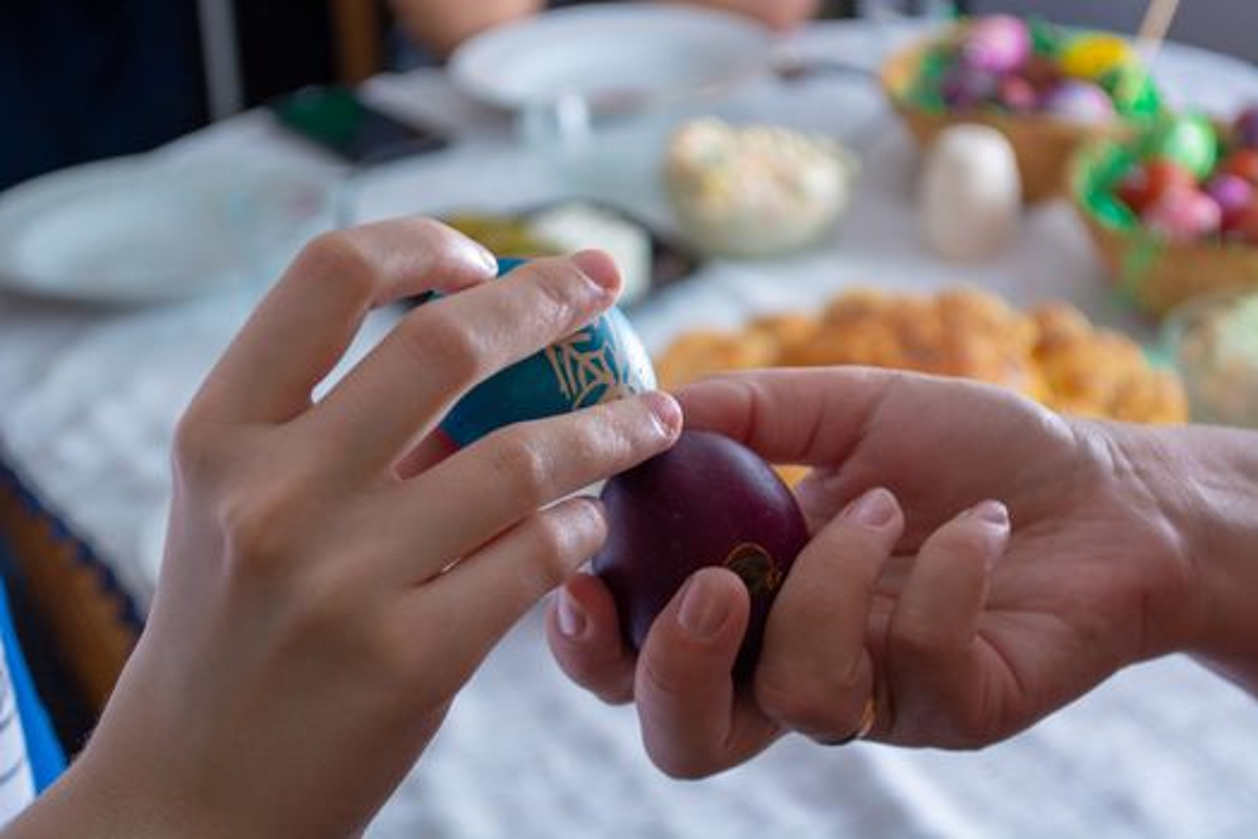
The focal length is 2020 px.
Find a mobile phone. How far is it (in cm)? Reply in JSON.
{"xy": [351, 125], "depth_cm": 146.6}
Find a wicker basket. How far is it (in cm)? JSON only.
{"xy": [1019, 130], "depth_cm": 133.1}
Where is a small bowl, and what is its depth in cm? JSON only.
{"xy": [755, 188], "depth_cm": 128.7}
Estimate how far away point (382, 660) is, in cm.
76.2
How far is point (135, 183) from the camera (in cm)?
136.1
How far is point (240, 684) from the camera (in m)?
0.763
